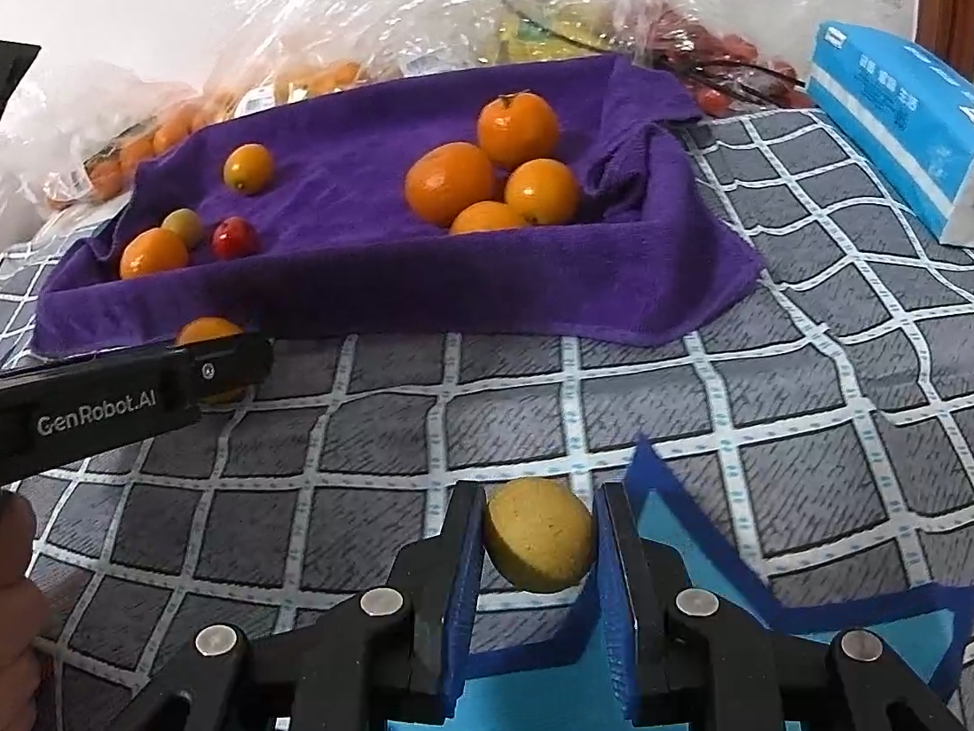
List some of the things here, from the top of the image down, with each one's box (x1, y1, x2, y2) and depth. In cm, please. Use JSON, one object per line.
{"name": "red small fruit", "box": [720, 34, 759, 64], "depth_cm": 32.7}
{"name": "purple towel", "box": [34, 57, 761, 355], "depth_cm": 17.6}
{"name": "orange fruit", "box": [327, 60, 362, 90], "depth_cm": 38.3}
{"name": "red small fruit", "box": [694, 86, 732, 117], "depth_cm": 31.4}
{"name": "orange fruit", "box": [477, 92, 559, 169], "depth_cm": 25.6}
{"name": "orange fruit", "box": [152, 101, 200, 156], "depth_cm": 40.9}
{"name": "orange fruit", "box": [119, 134, 155, 183], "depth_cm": 39.4}
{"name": "orange fruit", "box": [404, 141, 496, 227], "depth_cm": 22.9}
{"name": "orange fruit", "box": [223, 144, 274, 195], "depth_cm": 29.3}
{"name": "orange fruit", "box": [85, 152, 126, 202], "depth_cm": 37.6}
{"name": "orange fruit", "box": [504, 159, 580, 224], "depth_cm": 21.7}
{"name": "orange fruit", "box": [450, 200, 526, 234], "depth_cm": 20.0}
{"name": "green small fruit", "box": [161, 208, 204, 250], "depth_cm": 26.0}
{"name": "red small fruit", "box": [210, 217, 259, 260], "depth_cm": 24.5}
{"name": "orange fruit", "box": [120, 227, 189, 279], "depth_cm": 23.1}

